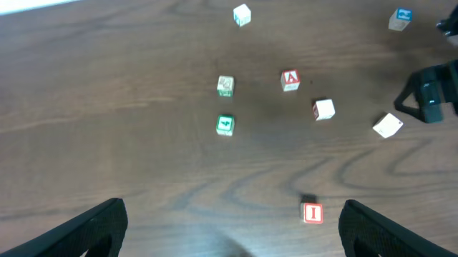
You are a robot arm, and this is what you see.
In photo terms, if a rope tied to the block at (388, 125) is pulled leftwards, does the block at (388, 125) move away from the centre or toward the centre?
Toward the centre
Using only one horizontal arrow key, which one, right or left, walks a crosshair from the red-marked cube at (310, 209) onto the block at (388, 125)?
Right
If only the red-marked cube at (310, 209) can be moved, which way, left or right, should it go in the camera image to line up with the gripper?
Left
